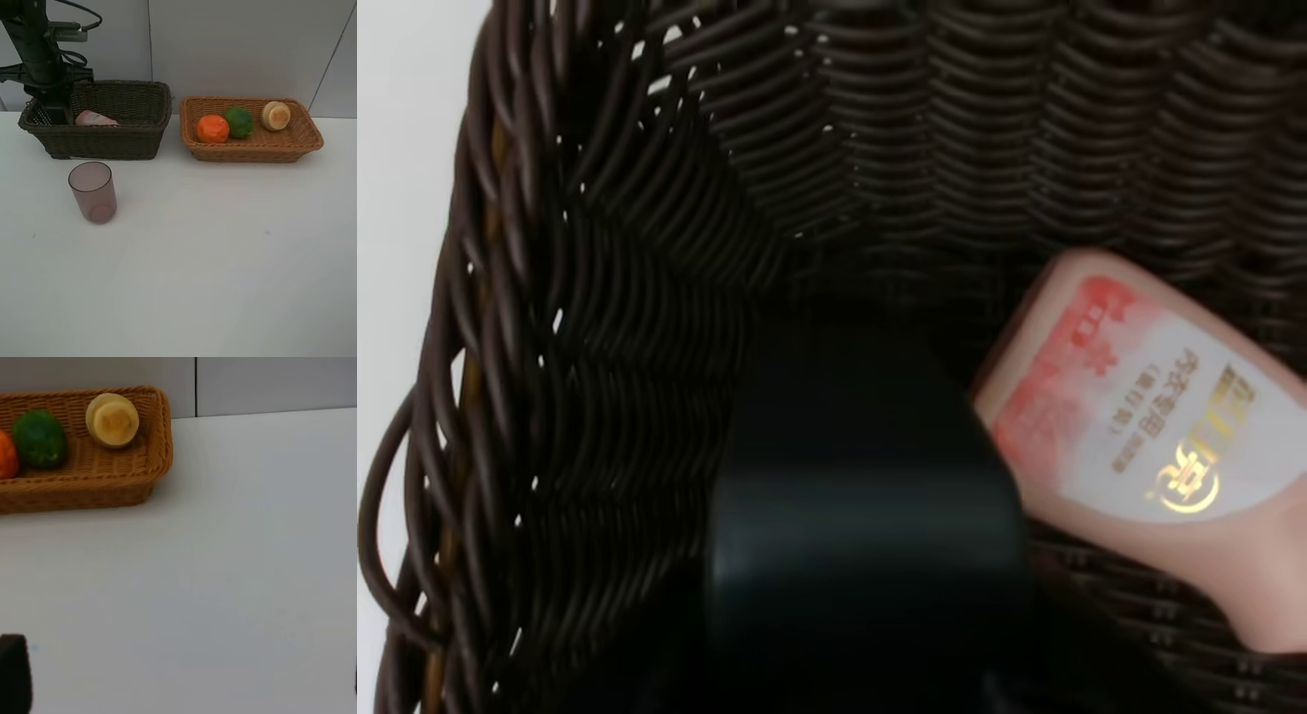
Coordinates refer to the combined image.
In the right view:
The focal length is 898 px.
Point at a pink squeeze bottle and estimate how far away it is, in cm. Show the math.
Pixel: (1166, 446)
Opposite edges: (1119, 551), (1248, 339)
Size in the image = √((1248 − 1119)² + (551 − 339)²) = 248 px
Physical size ≈ 5.1 cm
Depth = focal length × physical size ÷ size in the image = 898 × 5.1 ÷ 248 = 18.5 cm
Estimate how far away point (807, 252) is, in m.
0.219
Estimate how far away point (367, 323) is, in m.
0.216
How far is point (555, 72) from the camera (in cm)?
13.6
